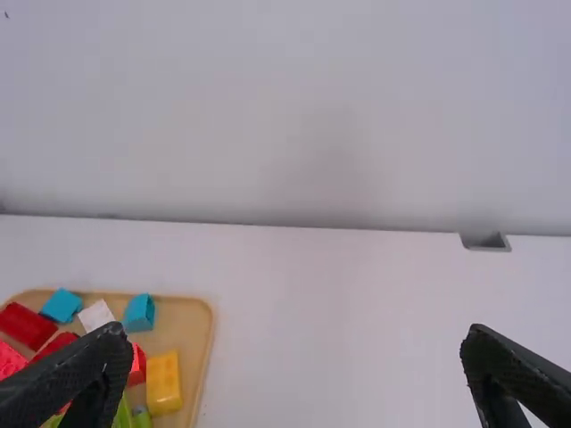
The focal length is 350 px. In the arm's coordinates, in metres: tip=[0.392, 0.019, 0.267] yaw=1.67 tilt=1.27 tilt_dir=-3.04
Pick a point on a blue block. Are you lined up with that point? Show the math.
Blue block: at (139, 312)
Spot straight below the gripper: below the picture
Offset right in the picture ≈ -0.180 m
Offset up in the picture ≈ 0.168 m
Picture right, in the arm's axes = (cos(yaw), sin(yaw)) = (cos(1.67), sin(1.67)) = (-0.099, 0.995)
Picture up, in the arm's axes = (-sin(yaw), cos(yaw)) = (-0.995, -0.099)
Move = offset right * picture right + offset up * picture up = -0.180 * (-0.099, 0.995) + 0.168 * (-0.995, -0.099) = (-0.149, -0.196) m
Target = tip + move = (0.392, 0.019) + (-0.149, -0.196) = (0.243, -0.177) m
Distance to move = sqrt((-0.149)^2 + (-0.196)^2) = 0.246 m
Lined up (within 0.02 m)? 0.246 >= 0.02, so no
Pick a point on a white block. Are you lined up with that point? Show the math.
White block: at (95, 316)
Spot straight below the gripper: below the picture
Offset right in the picture ≈ -0.240 m
Offset up in the picture ≈ 0.172 m
Picture right, in the arm's axes = (cos(yaw), sin(yaw)) = (cos(1.67), sin(1.67)) = (-0.099, 0.995)
Picture up, in the arm's axes = (-sin(yaw), cos(yaw)) = (-0.995, -0.099)
Move = offset right * picture right + offset up * picture up = -0.240 * (-0.099, 0.995) + 0.172 * (-0.995, -0.099) = (-0.147, -0.256) m
Target = tip + move = (0.392, 0.019) + (-0.147, -0.256) = (0.245, -0.237) m
Distance to move = sqrt((-0.147)^2 + (-0.256)^2) = 0.295 m
Lined up (within 0.02 m)? 0.295 >= 0.02, so no
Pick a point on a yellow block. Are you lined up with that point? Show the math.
Yellow block: at (162, 386)
Spot straight below the gripper: below the picture
Offset right in the picture ≈ -0.138 m
Offset up in the picture ≈ 0.091 m
Picture right, in the arm's axes = (cos(yaw), sin(yaw)) = (cos(1.67), sin(1.67)) = (-0.099, 0.995)
Picture up, in the arm's axes = (-sin(yaw), cos(yaw)) = (-0.995, -0.099)
Move = offset right * picture right + offset up * picture up = -0.138 * (-0.099, 0.995) + 0.091 * (-0.995, -0.099) = (-0.077, -0.146) m
Target = tip + move = (0.392, 0.019) + (-0.077, -0.146) = (0.315, -0.127) m
Distance to move = sqrt((-0.077)^2 + (-0.146)^2) = 0.165 m
Lined up (within 0.02 m)? 0.165 >= 0.02, so no
